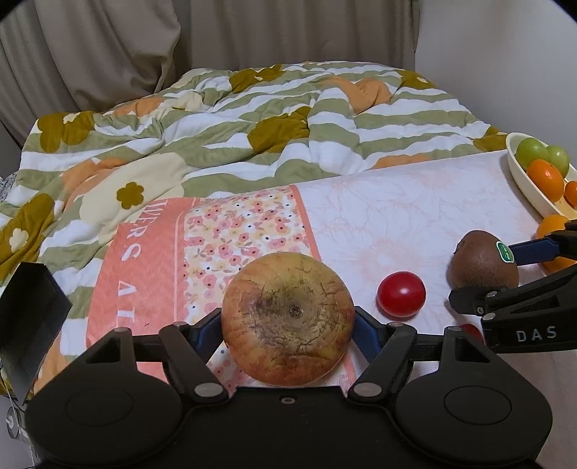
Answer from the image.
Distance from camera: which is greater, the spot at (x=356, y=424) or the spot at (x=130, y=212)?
spot at (x=130, y=212)
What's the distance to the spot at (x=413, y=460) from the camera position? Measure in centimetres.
3.7
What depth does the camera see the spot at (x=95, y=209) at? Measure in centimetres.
49.3
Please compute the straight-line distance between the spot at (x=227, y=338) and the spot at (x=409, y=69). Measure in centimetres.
152.1
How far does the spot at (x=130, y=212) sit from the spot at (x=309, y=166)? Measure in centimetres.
39.4
